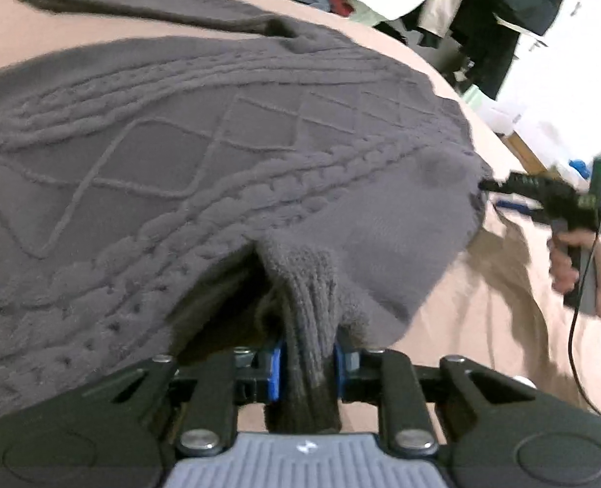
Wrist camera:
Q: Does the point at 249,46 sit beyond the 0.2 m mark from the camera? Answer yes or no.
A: Yes.
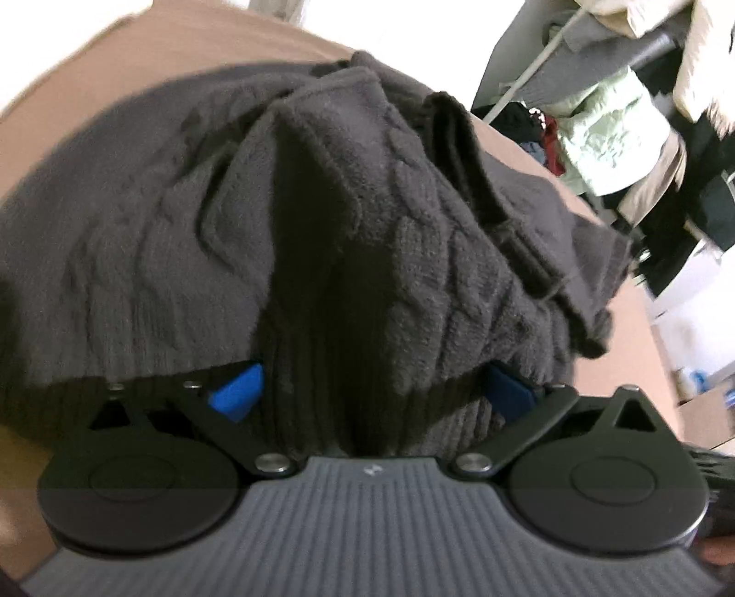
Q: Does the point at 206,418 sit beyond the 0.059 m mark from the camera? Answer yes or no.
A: Yes.
